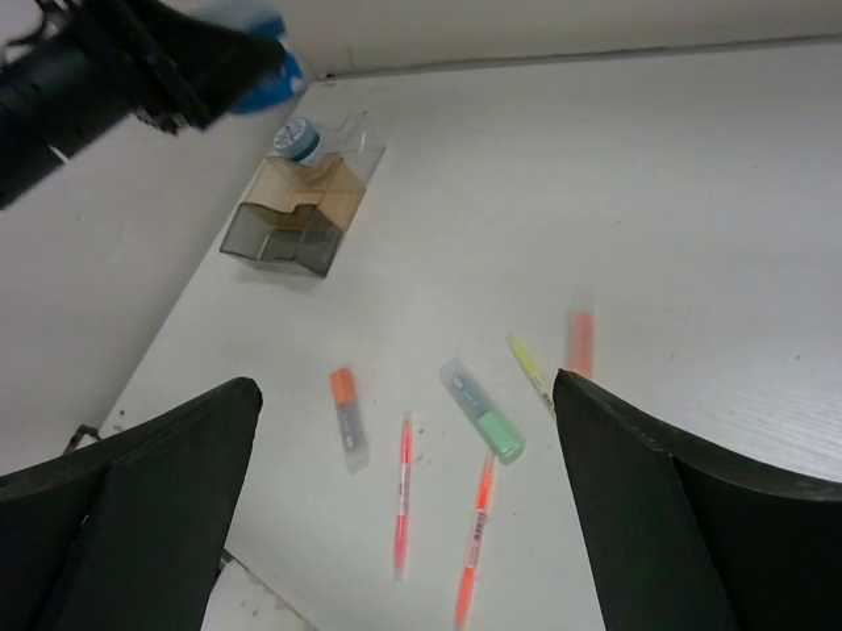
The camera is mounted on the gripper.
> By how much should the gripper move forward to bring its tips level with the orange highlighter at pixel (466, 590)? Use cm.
It's 2.2 centimetres.
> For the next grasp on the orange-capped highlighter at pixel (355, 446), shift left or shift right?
Pretty sure it's left.
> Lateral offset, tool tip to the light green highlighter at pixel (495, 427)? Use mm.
Roughly 70 millimetres to the right for the light green highlighter at pixel (495, 427).
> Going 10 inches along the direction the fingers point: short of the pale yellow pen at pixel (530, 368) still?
no
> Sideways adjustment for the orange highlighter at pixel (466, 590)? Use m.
0.041 metres to the right, roughly.
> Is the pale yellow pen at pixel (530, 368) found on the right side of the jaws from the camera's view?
yes
